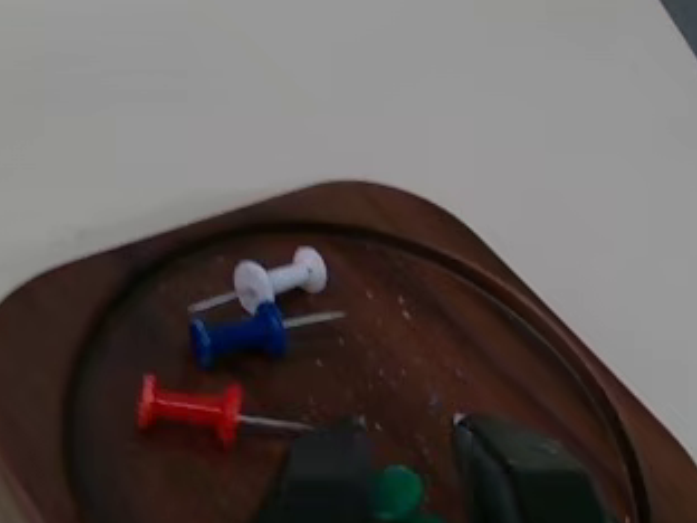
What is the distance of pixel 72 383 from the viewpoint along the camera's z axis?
120 millimetres

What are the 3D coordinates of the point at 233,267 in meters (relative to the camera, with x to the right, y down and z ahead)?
(-0.019, 0.001, 0.147)

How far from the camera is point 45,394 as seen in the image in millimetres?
117

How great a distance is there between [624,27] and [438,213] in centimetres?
14.9

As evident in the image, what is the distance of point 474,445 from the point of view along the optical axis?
0.084 meters

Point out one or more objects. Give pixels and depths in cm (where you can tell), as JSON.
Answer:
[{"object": "green pushpin", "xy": [400, 510]}, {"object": "tray", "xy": [32, 387], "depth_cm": 11.7}]

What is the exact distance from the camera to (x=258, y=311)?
5.42 inches

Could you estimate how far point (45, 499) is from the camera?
106 mm

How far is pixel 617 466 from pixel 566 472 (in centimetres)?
7.0

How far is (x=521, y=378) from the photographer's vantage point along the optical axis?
0.490 feet

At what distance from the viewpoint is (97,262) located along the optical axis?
0.136m

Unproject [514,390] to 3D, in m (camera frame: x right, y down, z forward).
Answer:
(0.028, 0.022, 0.148)

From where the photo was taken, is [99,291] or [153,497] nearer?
[153,497]

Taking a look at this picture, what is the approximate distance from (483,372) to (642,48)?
17.0 cm

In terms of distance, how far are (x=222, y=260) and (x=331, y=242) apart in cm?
2.1

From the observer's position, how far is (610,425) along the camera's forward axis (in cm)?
14.7
